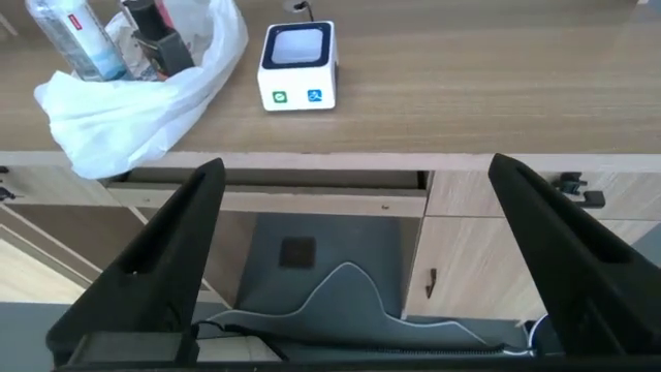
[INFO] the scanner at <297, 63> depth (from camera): 16.8 inches
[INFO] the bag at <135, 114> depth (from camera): 15.2 inches
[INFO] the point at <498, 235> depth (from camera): 22.6 inches
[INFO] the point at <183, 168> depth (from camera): 20.5 inches
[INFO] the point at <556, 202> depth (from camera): 3.7 inches
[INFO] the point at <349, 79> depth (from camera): 19.7 inches
